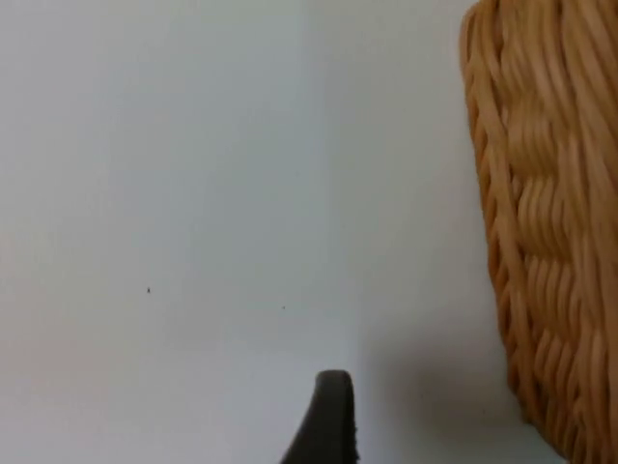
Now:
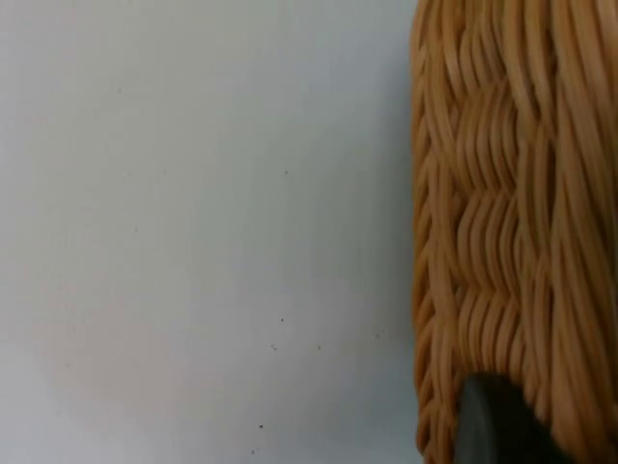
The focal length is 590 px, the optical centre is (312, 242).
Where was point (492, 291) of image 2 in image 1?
moved
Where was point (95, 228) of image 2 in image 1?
[378, 105]
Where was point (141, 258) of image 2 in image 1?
[415, 136]
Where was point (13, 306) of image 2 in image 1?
[312, 168]
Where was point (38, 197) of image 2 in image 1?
[335, 74]
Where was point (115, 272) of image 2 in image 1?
[393, 146]
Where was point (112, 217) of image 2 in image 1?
[393, 96]
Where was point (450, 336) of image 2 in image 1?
moved
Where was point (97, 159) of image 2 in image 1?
[383, 42]
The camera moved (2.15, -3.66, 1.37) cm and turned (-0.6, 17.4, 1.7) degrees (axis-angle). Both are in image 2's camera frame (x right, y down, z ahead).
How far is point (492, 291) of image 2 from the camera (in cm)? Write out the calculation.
Same point in image 1: it moved, so can't triangulate
Estimated depth: about 11.8 cm
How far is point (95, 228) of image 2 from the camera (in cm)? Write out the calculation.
Same point in image 1: (378, 105)
Lens distortion: small
Without the rotation = (378, 105) rotated by (0.6, -17.4, -1.7) degrees = (193, 97)
Disparity in y = 97 - 228 = -131 px
Pixels from centre = 97 - 242 = -145 px
Depth = (focal length * move down - pixels from centre * move ahead) / disparity = (590 * (-3.66) - (-145) * 1.37) / (-131) = (-2159.4 - (-198.65)) / (-131) = -1960.75 / (-131) = 15.0 cm
